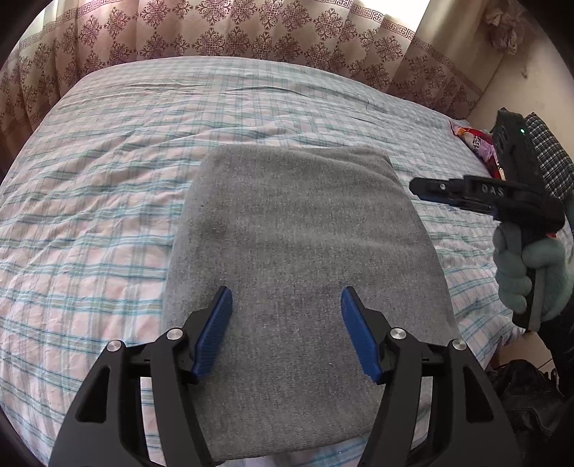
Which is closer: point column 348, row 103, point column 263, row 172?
point column 263, row 172
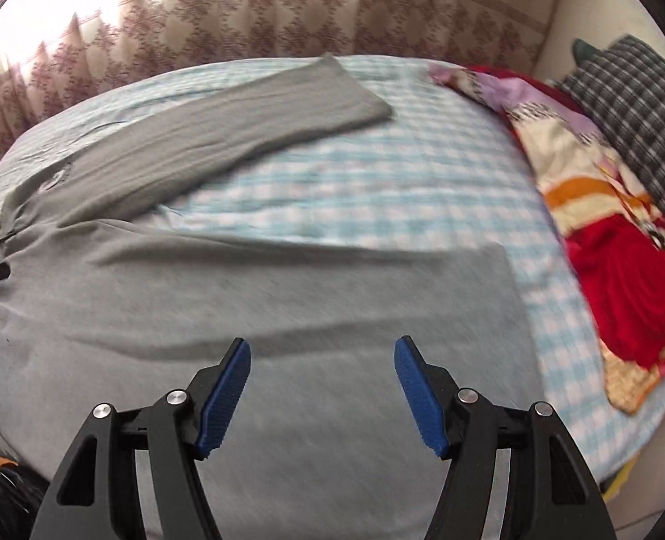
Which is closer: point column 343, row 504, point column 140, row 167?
point column 343, row 504
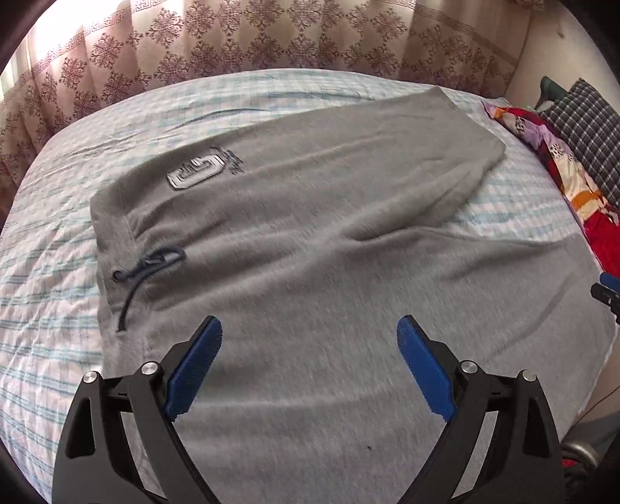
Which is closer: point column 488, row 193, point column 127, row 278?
point column 127, row 278
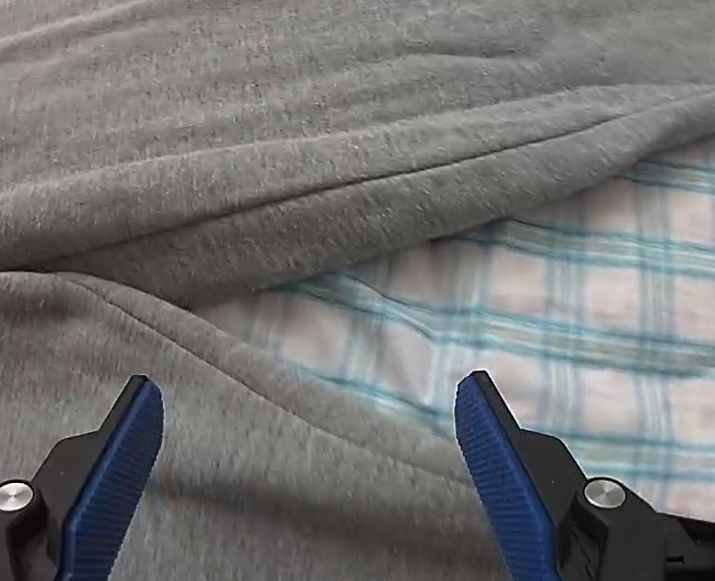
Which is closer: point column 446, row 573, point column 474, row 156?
point column 446, row 573
